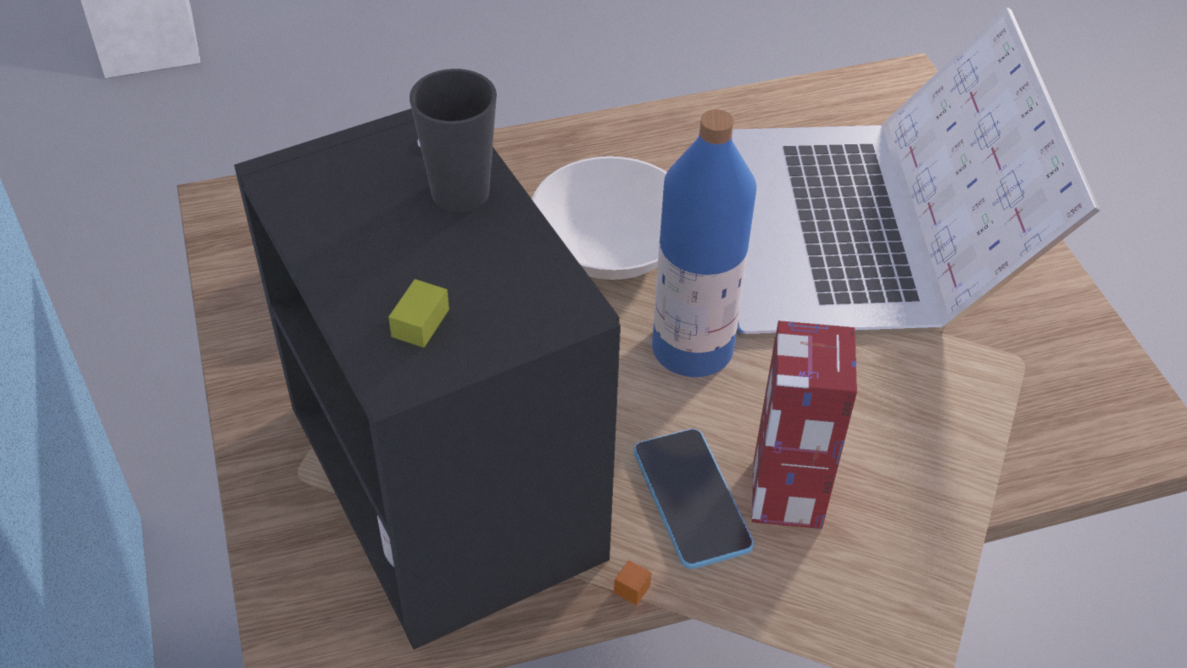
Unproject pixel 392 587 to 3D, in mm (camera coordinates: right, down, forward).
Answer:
(-183, 231, 1244)

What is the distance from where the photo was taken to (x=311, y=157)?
116.0cm

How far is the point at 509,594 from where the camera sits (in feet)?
4.06

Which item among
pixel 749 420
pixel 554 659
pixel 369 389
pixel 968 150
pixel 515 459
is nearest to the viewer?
pixel 369 389

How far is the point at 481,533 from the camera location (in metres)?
1.14

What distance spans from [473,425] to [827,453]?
0.36 metres

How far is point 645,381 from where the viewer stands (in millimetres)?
1431

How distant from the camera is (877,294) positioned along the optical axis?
150.2 cm

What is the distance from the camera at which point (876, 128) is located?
1.69m

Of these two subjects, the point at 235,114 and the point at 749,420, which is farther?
the point at 235,114

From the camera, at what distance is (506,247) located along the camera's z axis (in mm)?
1091

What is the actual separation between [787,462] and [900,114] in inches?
24.17

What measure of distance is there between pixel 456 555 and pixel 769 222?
620 mm

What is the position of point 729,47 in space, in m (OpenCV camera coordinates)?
(0.287, -0.606, 2.879)

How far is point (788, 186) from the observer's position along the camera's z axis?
5.306 feet

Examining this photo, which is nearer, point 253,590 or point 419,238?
point 419,238

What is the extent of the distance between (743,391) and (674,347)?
0.284 ft
